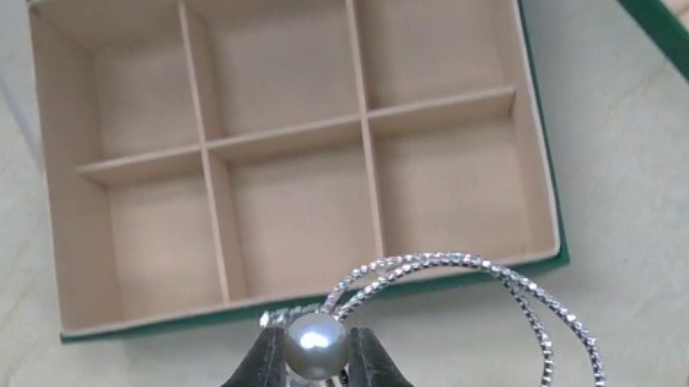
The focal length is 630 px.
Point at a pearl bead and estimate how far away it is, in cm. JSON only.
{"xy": [315, 339], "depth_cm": 13.8}
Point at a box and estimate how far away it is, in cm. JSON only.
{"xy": [293, 128], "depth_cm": 29.9}
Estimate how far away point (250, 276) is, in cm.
33.1
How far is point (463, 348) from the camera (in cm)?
31.6
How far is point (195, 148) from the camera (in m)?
0.308
